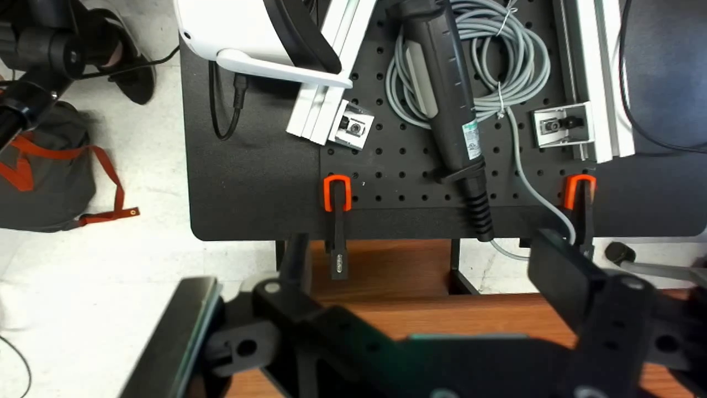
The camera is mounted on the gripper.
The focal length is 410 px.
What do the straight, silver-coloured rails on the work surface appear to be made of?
The rails appear to be made of metal, possibly aluminium.
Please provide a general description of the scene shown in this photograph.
The photograph looks down on a black work surface with a perforated plate, on which rest a dark handheld device, a coiled grey cable and metal rails. Two clamps with orange parts are attached along the edge of the surface. A dark bag with red-orange straps lies on the pale floor to the left, and dark gripper parts occupy the lower part of the view.
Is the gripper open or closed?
It is open.
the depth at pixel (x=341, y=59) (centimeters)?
~36.3 centimetres
